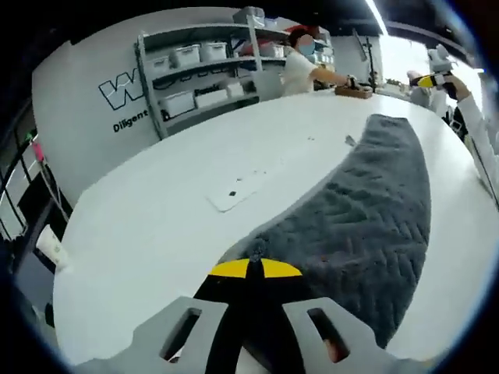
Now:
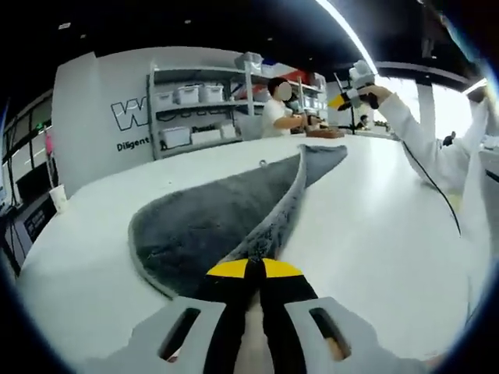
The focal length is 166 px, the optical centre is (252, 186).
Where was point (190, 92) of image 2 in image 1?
[189, 52]
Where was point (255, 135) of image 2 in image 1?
[273, 92]
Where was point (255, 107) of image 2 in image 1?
[262, 62]
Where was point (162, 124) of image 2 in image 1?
[160, 92]
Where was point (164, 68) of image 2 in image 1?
[154, 33]
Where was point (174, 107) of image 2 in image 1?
[171, 72]
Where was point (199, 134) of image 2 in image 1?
[203, 97]
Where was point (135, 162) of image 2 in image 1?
[136, 139]
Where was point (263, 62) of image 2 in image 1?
[266, 16]
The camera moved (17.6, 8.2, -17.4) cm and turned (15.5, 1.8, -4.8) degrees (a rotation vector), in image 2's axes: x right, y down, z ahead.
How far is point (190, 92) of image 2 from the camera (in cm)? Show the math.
Match in image 1: (189, 52)
Lens distortion: too large to triangulate
Estimated depth ≈ 177.4 cm
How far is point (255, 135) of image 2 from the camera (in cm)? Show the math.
Match in image 1: (273, 92)
Lens distortion: too large to triangulate
Estimated depth ≈ 167.5 cm
